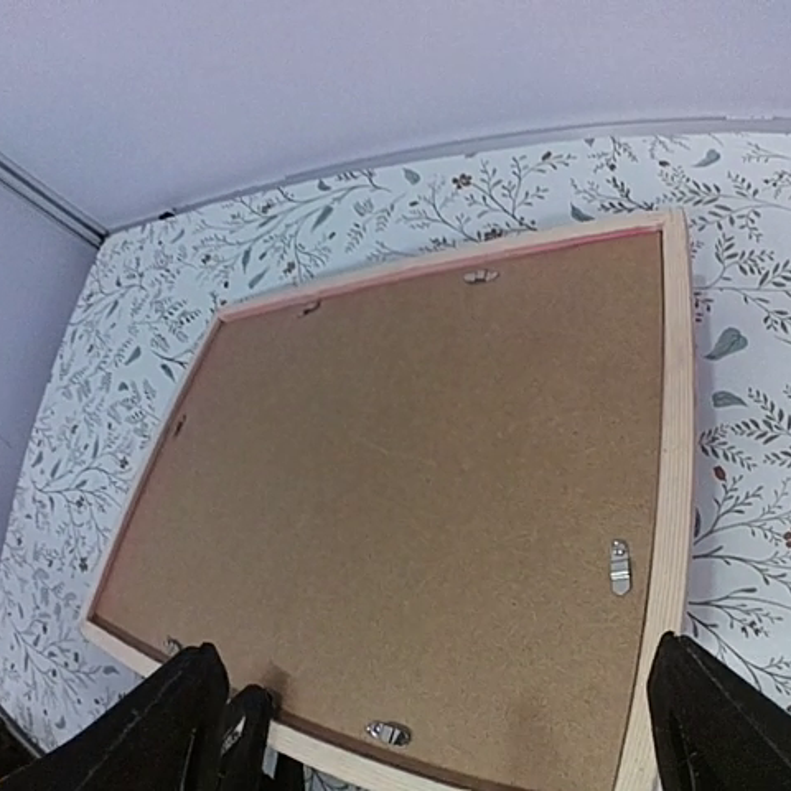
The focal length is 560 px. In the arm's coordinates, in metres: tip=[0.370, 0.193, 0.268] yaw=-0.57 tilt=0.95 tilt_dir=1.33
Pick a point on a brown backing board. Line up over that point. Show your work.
Brown backing board: pixel (394, 482)
Where the gripper would land: (578, 648)
Offset right in the image ≈ -0.103 m
Offset up in the image ≈ 0.097 m
Image right, in the arm's axes = (cos(yaw), sin(yaw)) = (cos(-0.57), sin(-0.57)) = (0.842, -0.540)
Image up, in the arm's axes = (-sin(yaw), cos(yaw)) = (0.540, 0.842)
Move = offset right * image right + offset up * image up = -0.103 * (0.842, -0.540) + 0.097 * (0.540, 0.842) = (-0.034, 0.137) m
Goal = tip + move = (0.370, 0.193) + (-0.034, 0.137) = (0.336, 0.330) m
Length of the move = sqrt((-0.034)^2 + 0.137^2) = 0.141 m
Lined up already (within 0.02 m)? 0.141 >= 0.02, so no
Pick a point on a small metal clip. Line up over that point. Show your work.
Small metal clip: pixel (620, 552)
Where the gripper would land: (578, 648)
Offset right in the image ≈ 0.021 m
Offset up in the image ≈ 0.041 m
Image right, in the arm's axes = (cos(yaw), sin(yaw)) = (cos(-0.57), sin(-0.57)) = (0.842, -0.540)
Image up, in the arm's axes = (-sin(yaw), cos(yaw)) = (0.540, 0.842)
Move = offset right * image right + offset up * image up = 0.021 * (0.842, -0.540) + 0.041 * (0.540, 0.842) = (0.040, 0.023) m
Goal = tip + move = (0.370, 0.193) + (0.040, 0.023) = (0.410, 0.216) m
Length of the move = sqrt(0.040^2 + 0.023^2) = 0.046 m
Lined up already (within 0.02 m)? 0.046 >= 0.02, so no
